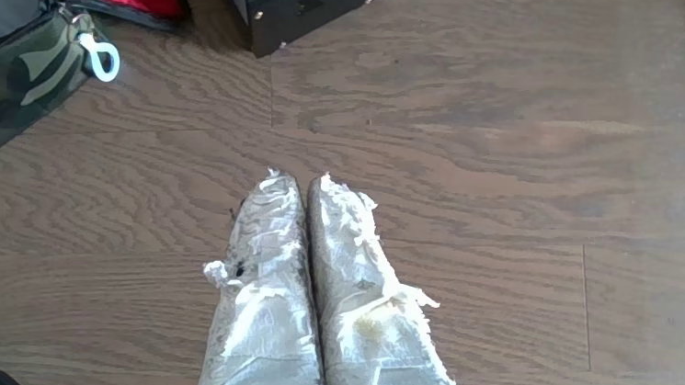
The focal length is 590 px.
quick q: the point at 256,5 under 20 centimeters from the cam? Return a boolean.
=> false
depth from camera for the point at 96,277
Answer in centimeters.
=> 59.3 centimeters, roughly.
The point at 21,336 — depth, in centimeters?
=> The depth is 57.5 centimeters.
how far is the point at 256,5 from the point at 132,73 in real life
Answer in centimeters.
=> ~19.4 centimeters
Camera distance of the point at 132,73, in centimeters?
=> Around 63.2 centimeters.
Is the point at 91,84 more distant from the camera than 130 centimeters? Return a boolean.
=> false
